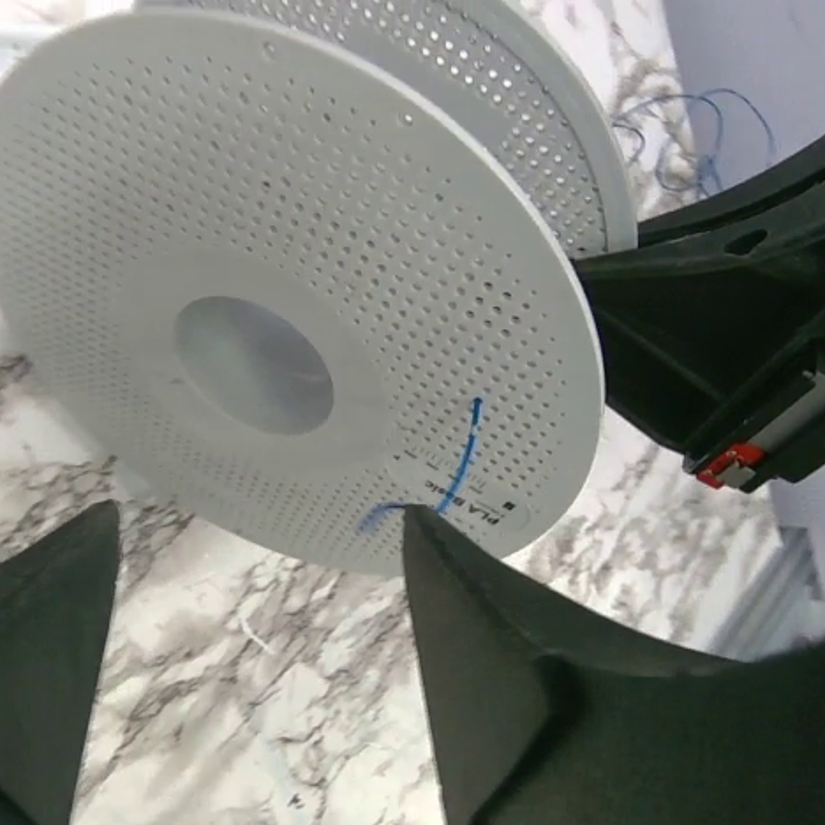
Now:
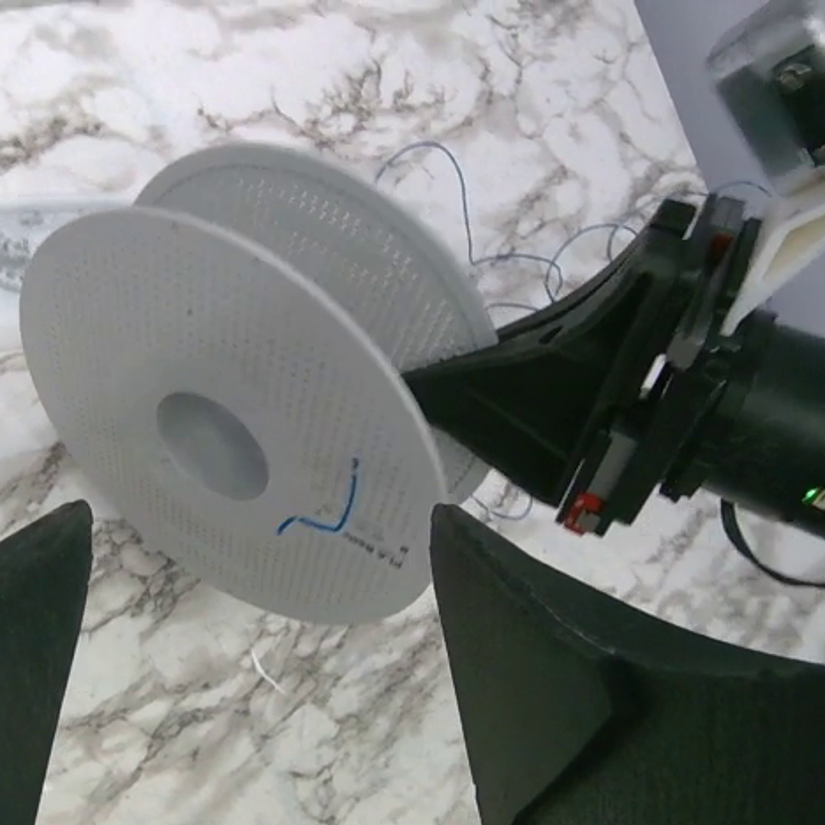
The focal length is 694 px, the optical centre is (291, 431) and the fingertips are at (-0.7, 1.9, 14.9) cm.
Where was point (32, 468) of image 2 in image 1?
out of view
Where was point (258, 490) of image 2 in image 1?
[309, 424]
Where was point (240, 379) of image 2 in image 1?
[314, 280]
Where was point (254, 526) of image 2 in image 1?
[297, 467]
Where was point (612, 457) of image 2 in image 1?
[804, 403]
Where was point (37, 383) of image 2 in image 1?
out of view
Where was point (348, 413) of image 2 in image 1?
[472, 331]
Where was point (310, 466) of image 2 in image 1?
[396, 397]
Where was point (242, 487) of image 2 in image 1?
[279, 417]
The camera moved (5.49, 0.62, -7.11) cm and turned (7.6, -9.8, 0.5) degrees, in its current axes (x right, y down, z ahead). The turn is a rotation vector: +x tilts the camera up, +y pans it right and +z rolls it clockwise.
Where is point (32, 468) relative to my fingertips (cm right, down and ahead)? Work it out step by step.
Same point in image 1: out of view, so can't triangulate
Estimated depth ≈ 35.8 cm
Right of the camera = (x − centre x) × depth ÷ focal length = (32 − 291) × 35.8 ÷ 694 = -13.4 cm
Down from the camera = (y − centre y) × depth ÷ focal length = (468 − 431) × 35.8 ÷ 694 = 1.9 cm
From the fingertips = (right, down, depth) − fingertips = (-13.4, 1.9, 35.8) − (-0.7, 1.9, 14.9) = (-12.7, 0.0, 20.9) cm
If I closed now, would that point be between the fingertips? no
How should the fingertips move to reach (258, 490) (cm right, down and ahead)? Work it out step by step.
Same point in image 1: (309, 424)
Lens distortion: small
With the camera's turn undone = (309, 424) rotated by (-7.6, 9.8, -0.5) degrees = (431, 517)
Parallax in x = 431 − 258 = 173 px
Pixels from centre = 431 − 291 = 140 px
Depth = (focal length × move right − pixels from centre × move ahead) ÷ parallax = (694 × 5.49 − 140 × (-7.11)) ÷ 173 = (3810.06 − (-995.4)) ÷ 173 = 4805.46 ÷ 173 = 27.8 cm
Right of the camera = (x − centre x) × depth ÷ focal length = (258 − 291) × 27.8 ÷ 694 = -1.3 cm
Down from the camera = (y − centre y) × depth ÷ focal length = (490 − 431) × 27.8 ÷ 694 = 2.4 cm
From the fingertips = (right, down, depth) − fingertips = (-1.3, 2.4, 27.8) − (-0.7, 1.9, 14.9) = (-0.6, 0.5, 12.9) cm
If I closed now, would that point be between the fingertips? no
